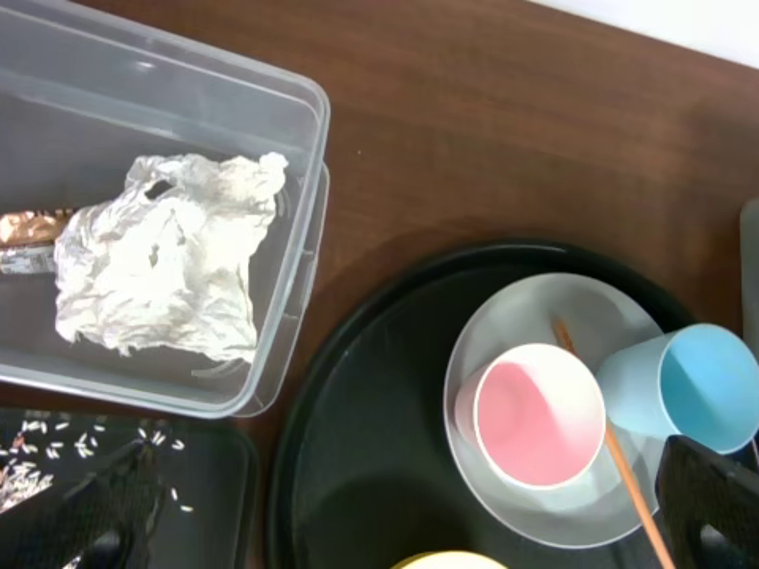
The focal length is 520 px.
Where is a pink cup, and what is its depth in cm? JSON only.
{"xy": [530, 411], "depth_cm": 29.5}
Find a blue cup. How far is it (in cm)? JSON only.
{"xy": [682, 384], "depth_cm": 34.5}
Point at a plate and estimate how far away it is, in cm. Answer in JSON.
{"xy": [579, 516], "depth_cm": 35.6}
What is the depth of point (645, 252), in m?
0.429
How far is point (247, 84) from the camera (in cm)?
28.6
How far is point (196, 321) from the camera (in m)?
0.295
